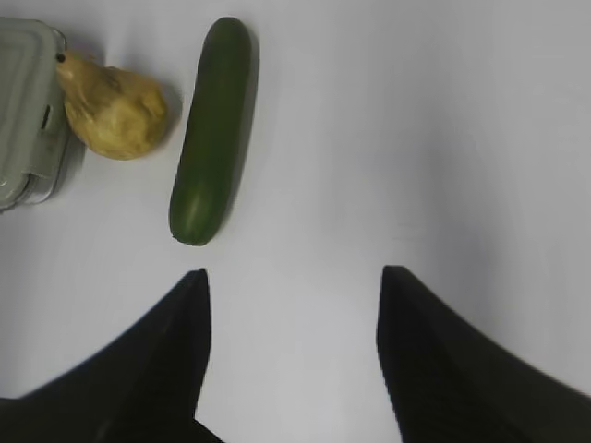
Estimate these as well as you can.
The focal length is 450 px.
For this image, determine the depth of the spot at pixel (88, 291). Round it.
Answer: 36 centimetres
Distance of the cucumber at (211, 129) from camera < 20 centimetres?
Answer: no
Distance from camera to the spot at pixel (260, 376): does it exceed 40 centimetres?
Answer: no
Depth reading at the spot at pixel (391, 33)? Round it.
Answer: 36 centimetres
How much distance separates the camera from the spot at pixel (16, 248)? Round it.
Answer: 38 centimetres
